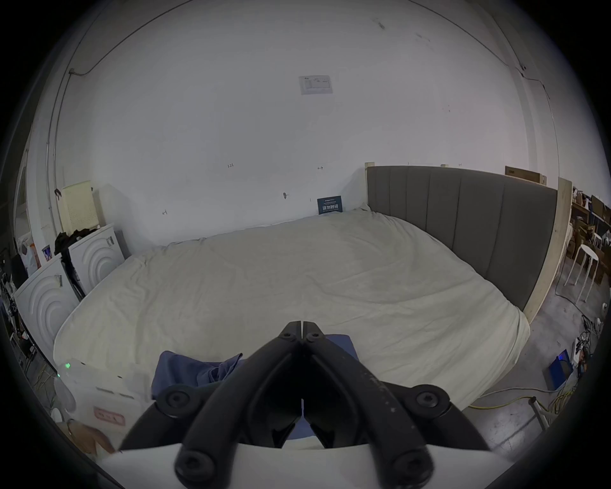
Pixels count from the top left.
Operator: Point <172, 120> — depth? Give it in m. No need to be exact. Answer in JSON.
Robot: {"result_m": 0.88}
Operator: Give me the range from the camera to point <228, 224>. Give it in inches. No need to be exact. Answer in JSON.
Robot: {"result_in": 49}
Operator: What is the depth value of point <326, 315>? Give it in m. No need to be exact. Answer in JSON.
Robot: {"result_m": 0.41}
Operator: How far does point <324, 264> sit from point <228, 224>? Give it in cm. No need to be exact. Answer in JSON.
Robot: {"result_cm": 91}
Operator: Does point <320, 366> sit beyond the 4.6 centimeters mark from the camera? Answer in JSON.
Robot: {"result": true}
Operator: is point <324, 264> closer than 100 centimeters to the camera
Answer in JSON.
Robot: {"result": true}
